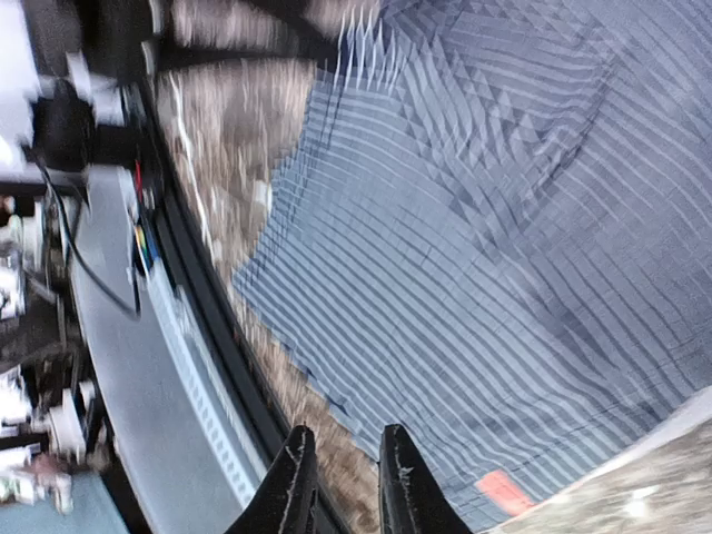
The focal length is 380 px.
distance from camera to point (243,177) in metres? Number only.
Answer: 0.262
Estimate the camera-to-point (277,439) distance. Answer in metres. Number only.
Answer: 0.253
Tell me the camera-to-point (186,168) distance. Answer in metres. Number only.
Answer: 0.319
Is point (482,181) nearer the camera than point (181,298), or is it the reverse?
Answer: point (482,181)
